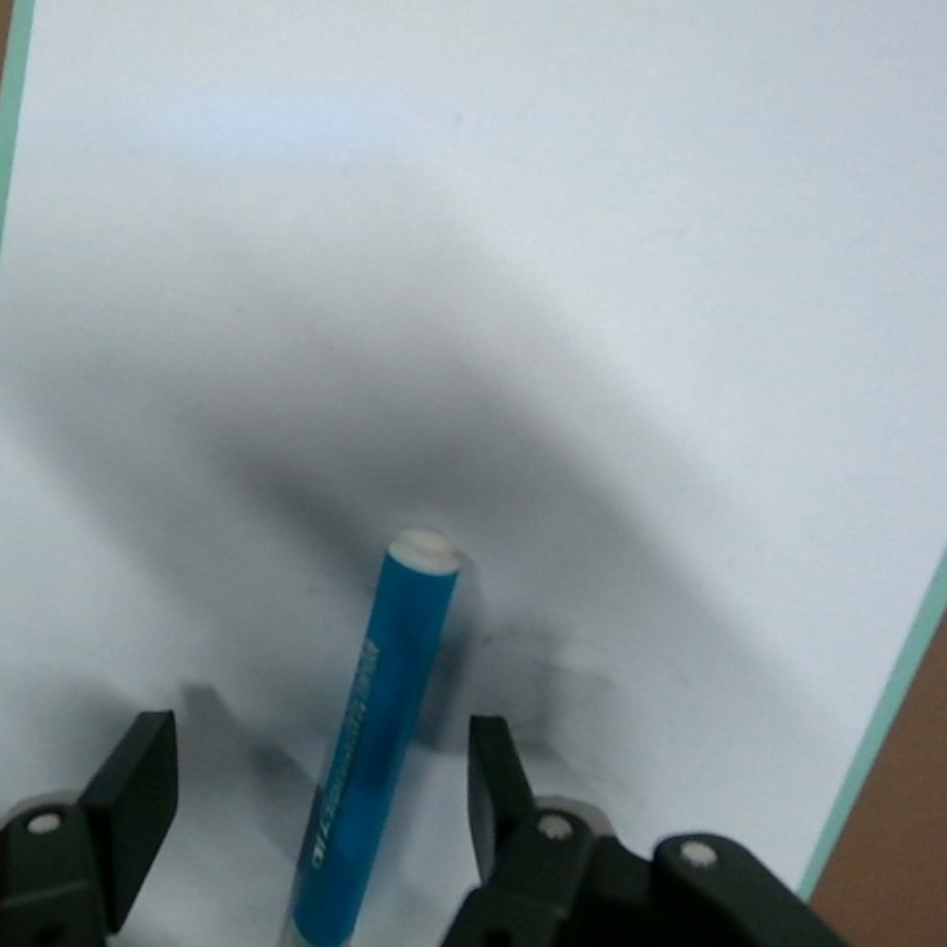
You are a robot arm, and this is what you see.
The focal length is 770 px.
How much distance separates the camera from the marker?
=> 16.2cm
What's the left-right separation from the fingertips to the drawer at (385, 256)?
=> No drawer in view
